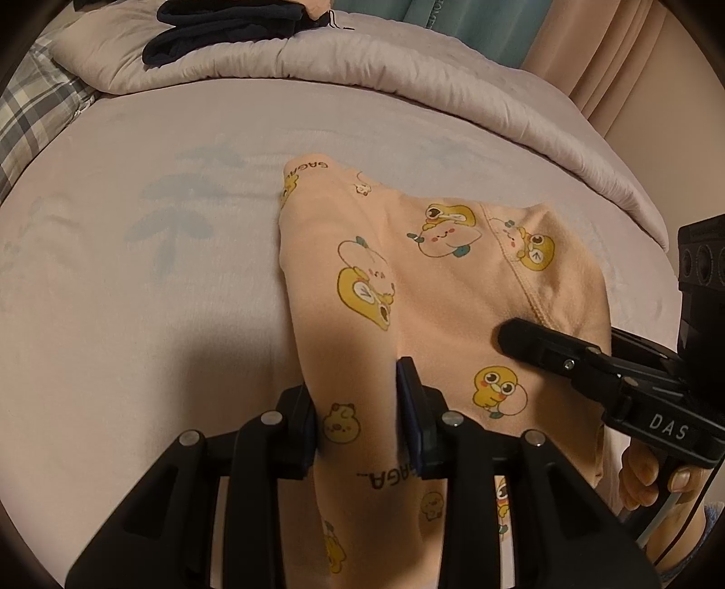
Under 20 in from the camera, the rolled lilac quilt at pixel (408, 68)? Answer: yes
how far away is the pale lilac bedsheet at pixel (135, 295) from the camera in this shot Answer: 4.4 in
is the surface at (535, 191) further away than 4 in from cam Answer: yes
Is the surface at (253, 442) further back in the scene than the surface at (236, 175)? Answer: no
Depth of the surface at (345, 312) from the viewer? Answer: 3.8 in
